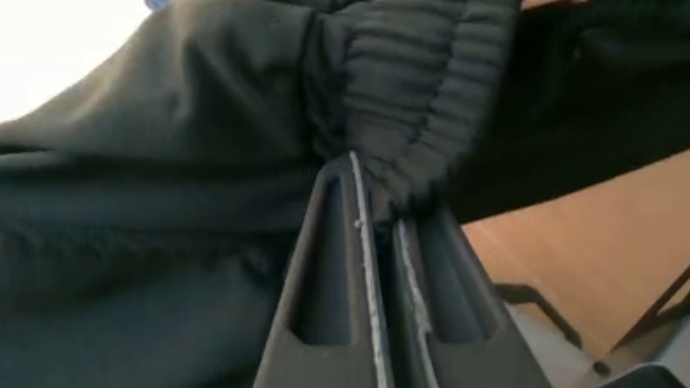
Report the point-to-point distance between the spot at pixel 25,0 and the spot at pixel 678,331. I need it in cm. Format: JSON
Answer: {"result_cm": 123}
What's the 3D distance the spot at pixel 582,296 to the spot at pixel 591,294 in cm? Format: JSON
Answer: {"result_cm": 2}
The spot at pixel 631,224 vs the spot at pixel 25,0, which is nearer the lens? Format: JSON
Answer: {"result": "spot at pixel 25,0"}
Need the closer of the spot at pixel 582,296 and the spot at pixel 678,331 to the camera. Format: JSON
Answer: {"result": "spot at pixel 678,331"}
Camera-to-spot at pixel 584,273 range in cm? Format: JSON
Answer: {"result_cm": 126}
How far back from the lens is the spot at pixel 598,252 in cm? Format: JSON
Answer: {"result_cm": 127}
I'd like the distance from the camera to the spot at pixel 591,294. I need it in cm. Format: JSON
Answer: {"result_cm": 126}
